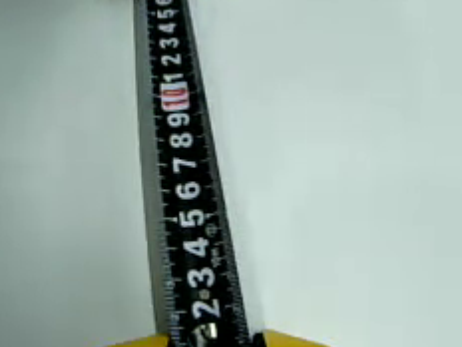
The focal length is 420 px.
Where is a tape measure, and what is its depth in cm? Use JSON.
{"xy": [208, 328], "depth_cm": 11.3}
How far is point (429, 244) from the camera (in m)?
0.137
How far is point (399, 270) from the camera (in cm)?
13.3
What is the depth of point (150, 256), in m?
0.137
